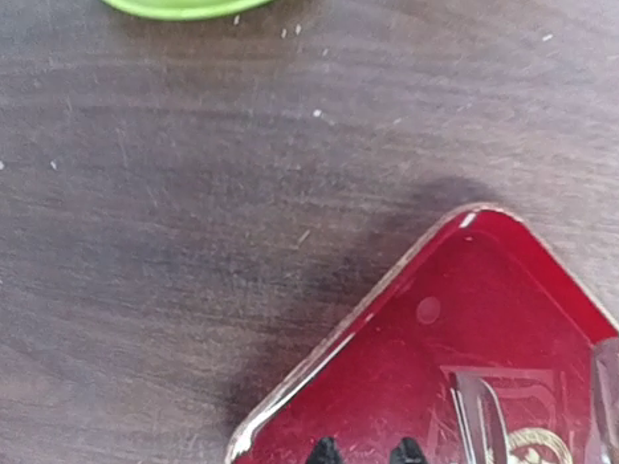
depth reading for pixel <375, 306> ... 183 millimetres
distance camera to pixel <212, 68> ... 203 millimetres
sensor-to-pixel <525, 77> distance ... 208 millimetres
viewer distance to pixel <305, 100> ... 201 millimetres
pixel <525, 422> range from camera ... 176 millimetres
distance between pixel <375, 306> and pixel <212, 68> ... 135 millimetres
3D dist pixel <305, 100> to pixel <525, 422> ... 182 millimetres
